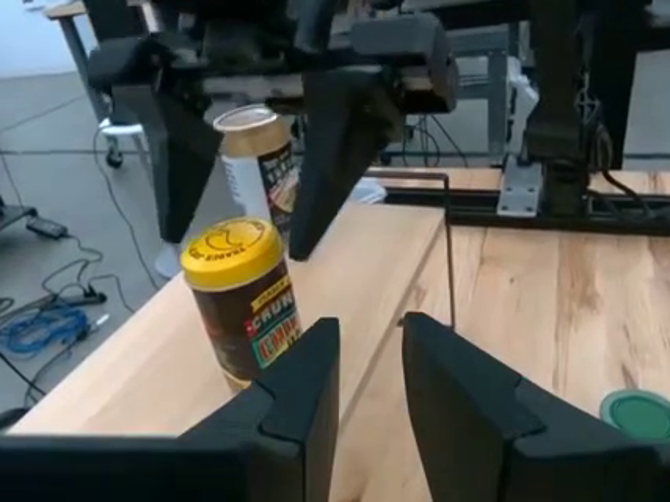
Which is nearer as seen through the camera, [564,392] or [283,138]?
[283,138]

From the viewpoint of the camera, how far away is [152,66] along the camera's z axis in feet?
0.825

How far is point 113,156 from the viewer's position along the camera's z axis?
3.439m

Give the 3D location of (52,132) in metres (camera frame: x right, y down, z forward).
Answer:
(-2.308, -0.967, 4.103)

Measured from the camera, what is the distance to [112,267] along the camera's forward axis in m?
2.301

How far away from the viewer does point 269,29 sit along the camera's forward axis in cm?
22.1

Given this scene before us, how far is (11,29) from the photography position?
16.093 ft

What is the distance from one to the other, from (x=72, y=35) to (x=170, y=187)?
3.386 m

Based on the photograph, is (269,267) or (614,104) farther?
(614,104)

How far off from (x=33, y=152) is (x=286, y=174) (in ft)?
13.854

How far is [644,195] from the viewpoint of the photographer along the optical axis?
684 mm

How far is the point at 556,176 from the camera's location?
64.3 cm

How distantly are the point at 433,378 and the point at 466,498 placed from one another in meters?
0.019

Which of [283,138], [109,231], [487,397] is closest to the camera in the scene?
[487,397]

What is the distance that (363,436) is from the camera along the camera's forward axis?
0.444 m

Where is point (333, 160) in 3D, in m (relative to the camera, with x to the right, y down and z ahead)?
(-0.001, -0.037, 0.210)

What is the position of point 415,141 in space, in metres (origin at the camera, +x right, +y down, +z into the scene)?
(0.457, -0.625, 2.922)

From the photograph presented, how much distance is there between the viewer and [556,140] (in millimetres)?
593

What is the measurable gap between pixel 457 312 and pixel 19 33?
5.872 meters

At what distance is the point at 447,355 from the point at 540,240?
2.074ft

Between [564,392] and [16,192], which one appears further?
[16,192]

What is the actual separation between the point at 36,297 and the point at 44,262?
0.329m

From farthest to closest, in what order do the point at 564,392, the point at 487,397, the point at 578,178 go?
the point at 578,178, the point at 564,392, the point at 487,397
